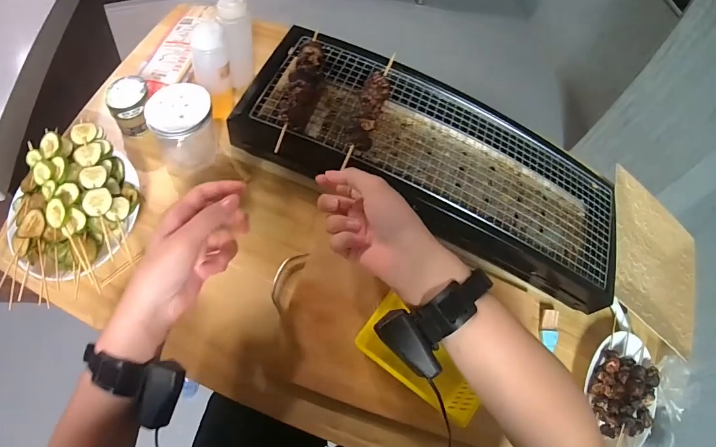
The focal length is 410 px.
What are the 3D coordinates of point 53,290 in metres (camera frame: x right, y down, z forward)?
(-0.357, 0.075, 0.377)

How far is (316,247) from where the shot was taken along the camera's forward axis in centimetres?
50.0

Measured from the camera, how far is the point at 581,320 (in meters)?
0.570

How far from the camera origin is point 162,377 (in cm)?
30.9

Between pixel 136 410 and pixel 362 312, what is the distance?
270 mm

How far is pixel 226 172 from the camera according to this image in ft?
1.750

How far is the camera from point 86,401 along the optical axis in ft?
0.927

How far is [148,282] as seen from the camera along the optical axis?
32.2 cm

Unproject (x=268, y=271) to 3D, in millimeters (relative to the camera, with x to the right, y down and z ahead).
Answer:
(-110, 59, 489)

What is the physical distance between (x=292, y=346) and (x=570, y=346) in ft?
1.402

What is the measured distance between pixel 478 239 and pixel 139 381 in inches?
18.14

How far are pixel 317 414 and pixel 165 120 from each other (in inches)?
15.52

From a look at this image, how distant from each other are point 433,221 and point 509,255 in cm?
13.9

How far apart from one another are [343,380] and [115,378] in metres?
0.248

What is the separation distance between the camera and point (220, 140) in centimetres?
54.8

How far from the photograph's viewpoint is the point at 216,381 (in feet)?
1.373

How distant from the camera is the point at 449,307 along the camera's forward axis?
342 millimetres

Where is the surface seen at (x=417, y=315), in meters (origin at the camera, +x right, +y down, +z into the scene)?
(0.056, 0.081, 0.360)
